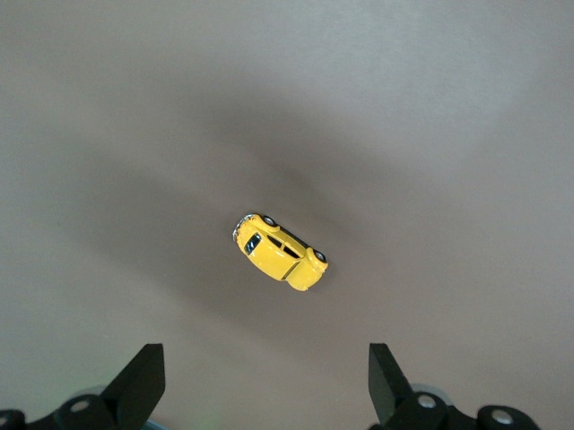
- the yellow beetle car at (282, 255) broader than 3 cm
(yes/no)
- Yes.
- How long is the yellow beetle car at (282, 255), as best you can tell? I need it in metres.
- Around 0.106 m long.
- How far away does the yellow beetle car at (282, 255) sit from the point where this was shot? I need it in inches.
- Estimated at 14.2 in.
